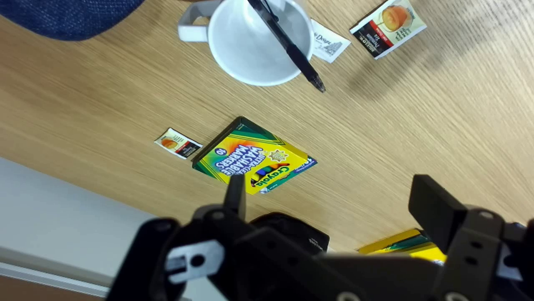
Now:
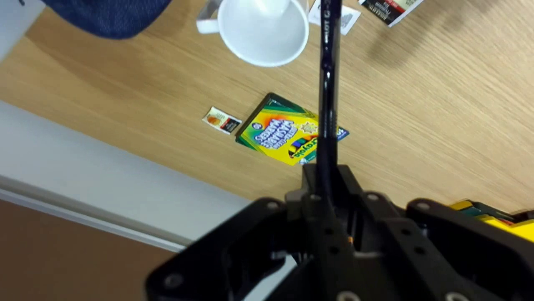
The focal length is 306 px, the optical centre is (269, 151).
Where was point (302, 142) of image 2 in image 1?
[268, 171]
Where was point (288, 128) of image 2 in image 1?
[255, 156]
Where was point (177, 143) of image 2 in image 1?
[119, 168]
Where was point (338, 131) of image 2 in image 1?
[307, 160]
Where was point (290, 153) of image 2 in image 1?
[253, 181]
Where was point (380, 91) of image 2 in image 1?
[354, 122]
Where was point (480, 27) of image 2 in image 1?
[455, 68]
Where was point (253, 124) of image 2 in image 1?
[217, 150]
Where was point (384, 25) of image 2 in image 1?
[371, 57]
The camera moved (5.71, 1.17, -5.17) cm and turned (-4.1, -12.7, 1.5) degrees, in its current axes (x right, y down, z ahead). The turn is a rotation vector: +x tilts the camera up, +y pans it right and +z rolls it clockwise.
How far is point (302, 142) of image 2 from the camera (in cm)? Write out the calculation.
Same point in image 1: (268, 171)
Lens distortion: small
Corrected for the turn = (268, 171) rotated by (4.1, 12.7, -1.5) degrees = (337, 148)
Disparity in x = 337 - 302 = 35 px
Pixels from centre = 337 - 269 = 68 px
Depth = (focal length · move right - pixels from centre · move ahead) / disparity = (306 · 5.71 - 68 · (-5.17)) / 35 = (1747.26 - (-351.56)) / 35 = 2098.82 / 35 = 60.0 cm
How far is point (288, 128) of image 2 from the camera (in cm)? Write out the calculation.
Same point in image 1: (255, 156)
Lens distortion: small
Corrected for the turn = (255, 156) rotated by (4.1, 12.7, -1.5) degrees = (323, 133)
Disparity in x = 323 - 288 = 35 px
Pixels from centre = 323 - 269 = 54 px
Depth = (focal length · move right - pixels from centre · move ahead) / disparity = (306 · 5.71 - 54 · (-5.17)) / 35 = (1747.26 - (-279.18)) / 35 = 2026.44 / 35 = 57.9 cm
